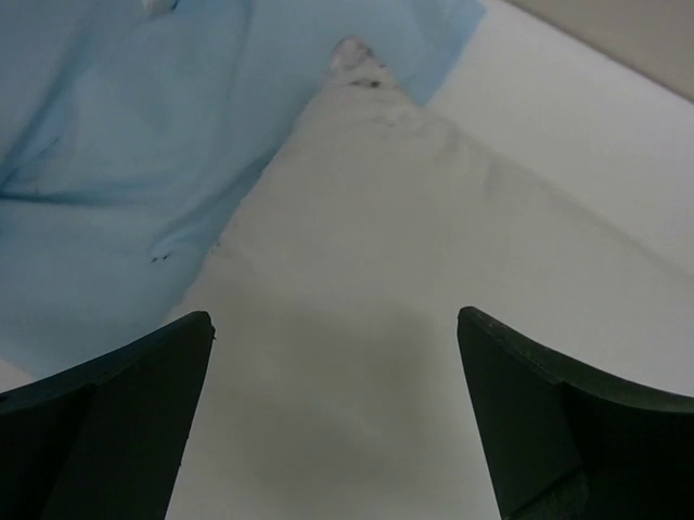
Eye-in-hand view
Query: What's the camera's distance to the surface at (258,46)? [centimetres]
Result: About 37.9 cm.
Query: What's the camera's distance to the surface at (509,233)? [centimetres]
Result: About 37.0 cm.
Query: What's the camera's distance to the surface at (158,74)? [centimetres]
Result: About 37.1 cm.
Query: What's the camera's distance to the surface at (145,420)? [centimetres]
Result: About 10.1 cm.
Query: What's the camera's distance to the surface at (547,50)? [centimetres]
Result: About 39.6 cm.
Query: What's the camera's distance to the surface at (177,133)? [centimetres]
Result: About 36.4 cm.
